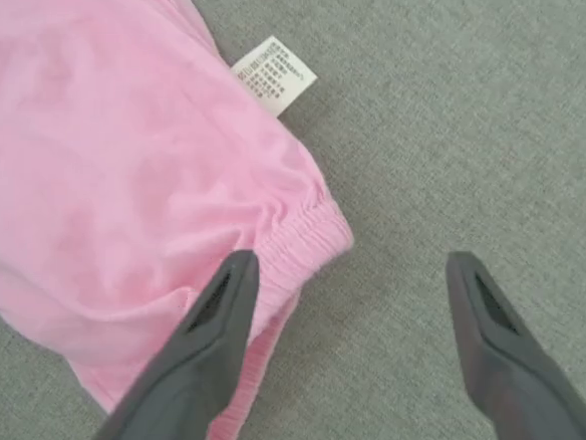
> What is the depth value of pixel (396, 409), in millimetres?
198 millimetres
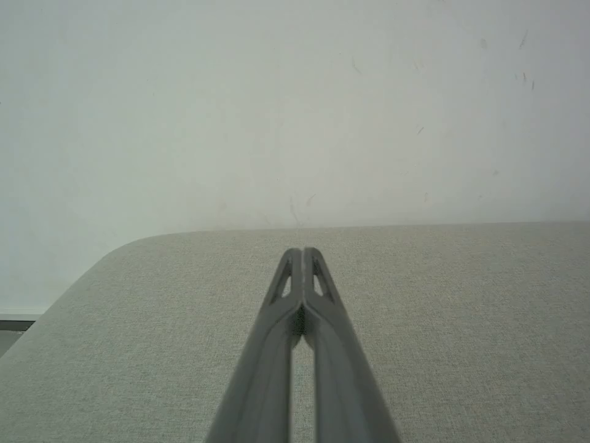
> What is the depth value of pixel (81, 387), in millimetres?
262 millimetres
